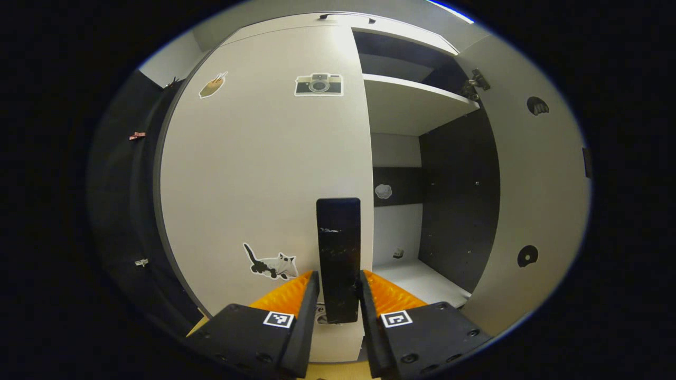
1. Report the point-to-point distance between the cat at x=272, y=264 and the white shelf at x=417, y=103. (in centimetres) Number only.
35.4
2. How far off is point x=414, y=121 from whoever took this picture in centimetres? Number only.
33.3
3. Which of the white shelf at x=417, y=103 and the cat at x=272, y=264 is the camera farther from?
white shelf
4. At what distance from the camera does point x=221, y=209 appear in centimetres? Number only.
13.7
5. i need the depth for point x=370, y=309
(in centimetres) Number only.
7.3
